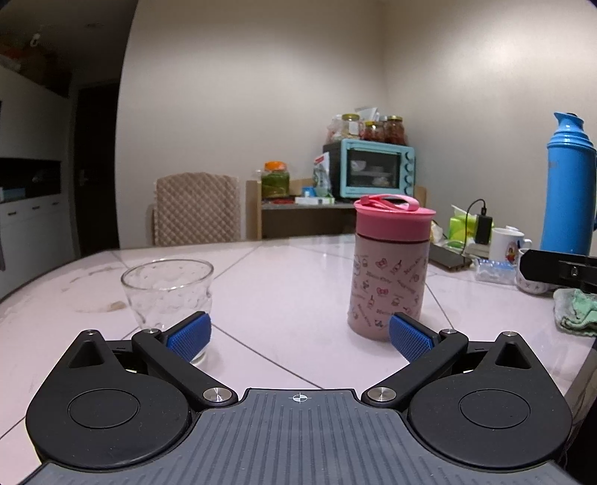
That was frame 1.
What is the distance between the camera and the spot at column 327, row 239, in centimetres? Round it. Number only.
79
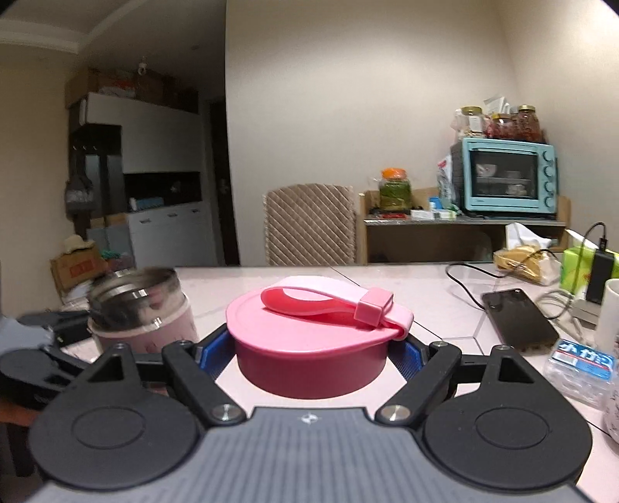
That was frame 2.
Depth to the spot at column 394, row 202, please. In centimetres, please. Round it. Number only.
120
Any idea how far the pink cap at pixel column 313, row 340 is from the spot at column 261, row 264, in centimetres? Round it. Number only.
153
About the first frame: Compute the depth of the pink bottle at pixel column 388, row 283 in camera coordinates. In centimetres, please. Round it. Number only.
27
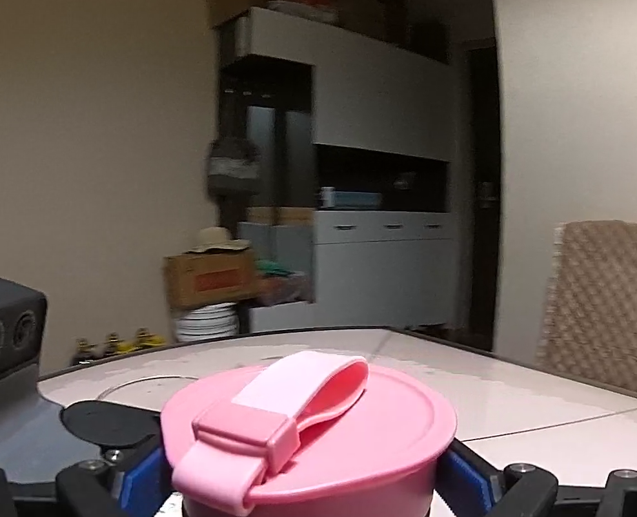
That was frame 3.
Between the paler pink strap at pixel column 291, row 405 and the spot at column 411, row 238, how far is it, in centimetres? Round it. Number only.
295
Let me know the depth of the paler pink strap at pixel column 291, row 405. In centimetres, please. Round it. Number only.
11
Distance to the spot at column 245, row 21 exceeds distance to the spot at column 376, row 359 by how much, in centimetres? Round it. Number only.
158
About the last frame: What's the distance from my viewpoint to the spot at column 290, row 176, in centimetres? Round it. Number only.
265
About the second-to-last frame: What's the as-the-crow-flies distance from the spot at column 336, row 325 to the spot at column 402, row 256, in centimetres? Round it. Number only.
121
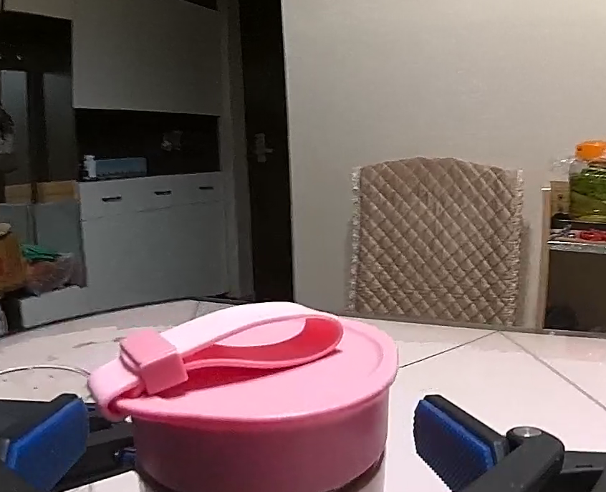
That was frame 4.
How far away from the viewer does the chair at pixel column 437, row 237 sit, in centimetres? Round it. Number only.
127
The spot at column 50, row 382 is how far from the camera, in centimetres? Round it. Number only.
30
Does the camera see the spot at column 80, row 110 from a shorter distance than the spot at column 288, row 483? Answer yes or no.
no
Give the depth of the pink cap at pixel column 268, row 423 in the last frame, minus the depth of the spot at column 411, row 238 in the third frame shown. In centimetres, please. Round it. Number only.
-287
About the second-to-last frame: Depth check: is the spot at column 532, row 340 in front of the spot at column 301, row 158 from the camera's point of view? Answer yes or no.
yes
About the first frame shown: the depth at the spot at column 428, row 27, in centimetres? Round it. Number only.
107
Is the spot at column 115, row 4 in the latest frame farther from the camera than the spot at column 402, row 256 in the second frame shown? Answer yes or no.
yes
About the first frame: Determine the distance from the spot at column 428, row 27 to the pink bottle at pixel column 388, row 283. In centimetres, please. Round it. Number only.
161
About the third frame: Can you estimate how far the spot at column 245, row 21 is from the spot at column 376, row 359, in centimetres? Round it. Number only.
213
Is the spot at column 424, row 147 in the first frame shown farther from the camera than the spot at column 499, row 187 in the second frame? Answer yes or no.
yes
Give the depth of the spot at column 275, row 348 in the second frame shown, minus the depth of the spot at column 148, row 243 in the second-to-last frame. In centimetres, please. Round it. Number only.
-222
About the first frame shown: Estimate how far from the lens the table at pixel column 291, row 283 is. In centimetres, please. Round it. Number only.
46
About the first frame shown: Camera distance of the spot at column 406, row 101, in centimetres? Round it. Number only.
139
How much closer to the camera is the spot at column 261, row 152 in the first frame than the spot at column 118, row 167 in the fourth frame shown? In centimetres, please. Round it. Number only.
131
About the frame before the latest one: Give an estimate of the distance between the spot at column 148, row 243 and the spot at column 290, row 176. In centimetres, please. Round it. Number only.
85
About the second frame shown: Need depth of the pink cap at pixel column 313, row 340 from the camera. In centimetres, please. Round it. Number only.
11
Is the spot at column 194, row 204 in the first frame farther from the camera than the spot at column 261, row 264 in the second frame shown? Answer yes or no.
no
